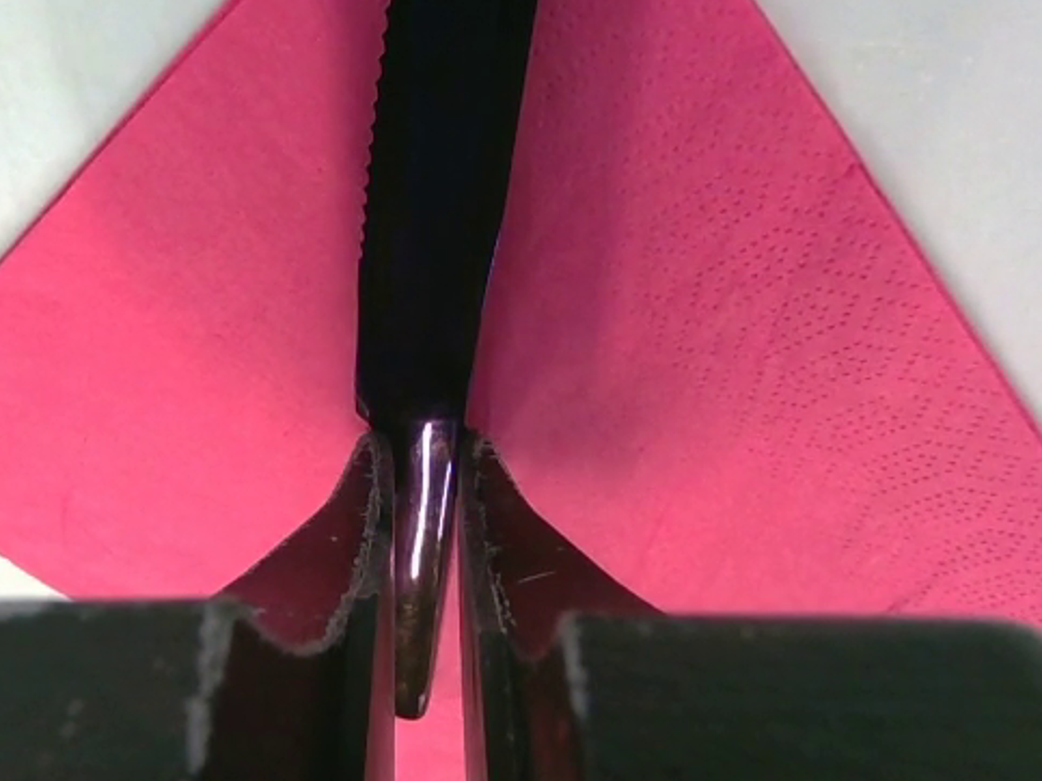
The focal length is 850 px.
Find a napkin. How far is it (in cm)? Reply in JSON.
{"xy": [173, 352], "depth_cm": 15.4}
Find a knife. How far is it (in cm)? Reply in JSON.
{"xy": [451, 160], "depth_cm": 11.7}
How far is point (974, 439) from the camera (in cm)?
13.4
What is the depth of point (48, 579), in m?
0.210
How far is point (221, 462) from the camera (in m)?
0.170
